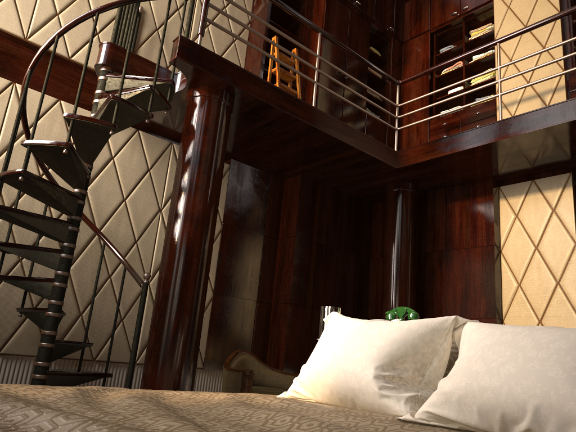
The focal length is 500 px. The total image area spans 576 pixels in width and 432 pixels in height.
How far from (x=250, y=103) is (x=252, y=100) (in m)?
0.05

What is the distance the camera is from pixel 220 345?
13.6 feet

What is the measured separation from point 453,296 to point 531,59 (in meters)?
2.24

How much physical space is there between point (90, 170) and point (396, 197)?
2743mm

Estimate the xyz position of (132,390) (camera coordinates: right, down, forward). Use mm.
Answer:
(-449, 502, 1439)

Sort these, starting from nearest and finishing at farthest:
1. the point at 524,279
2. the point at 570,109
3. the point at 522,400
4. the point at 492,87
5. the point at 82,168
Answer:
the point at 522,400, the point at 82,168, the point at 570,109, the point at 524,279, the point at 492,87

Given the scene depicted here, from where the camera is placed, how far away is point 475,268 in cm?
429

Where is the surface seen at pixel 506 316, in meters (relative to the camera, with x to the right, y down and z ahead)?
(1.79, 0.82, 4.08)

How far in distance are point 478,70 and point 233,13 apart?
2.60 m

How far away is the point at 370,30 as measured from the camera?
5.61m

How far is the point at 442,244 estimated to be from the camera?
181 inches

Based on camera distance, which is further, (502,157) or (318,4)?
(318,4)

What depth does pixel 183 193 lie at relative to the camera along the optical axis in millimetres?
3128

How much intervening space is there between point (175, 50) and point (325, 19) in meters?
2.42

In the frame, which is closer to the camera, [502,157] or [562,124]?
[562,124]

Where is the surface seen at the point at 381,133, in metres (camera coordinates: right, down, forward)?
(1.01, -0.89, 5.35)

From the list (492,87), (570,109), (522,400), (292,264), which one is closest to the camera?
(522,400)

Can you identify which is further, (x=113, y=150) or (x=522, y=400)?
(x=113, y=150)

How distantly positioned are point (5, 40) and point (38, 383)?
236 cm

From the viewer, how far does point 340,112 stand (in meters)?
4.95

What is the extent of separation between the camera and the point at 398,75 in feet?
18.7

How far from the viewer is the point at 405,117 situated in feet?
18.1

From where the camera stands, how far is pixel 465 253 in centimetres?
439
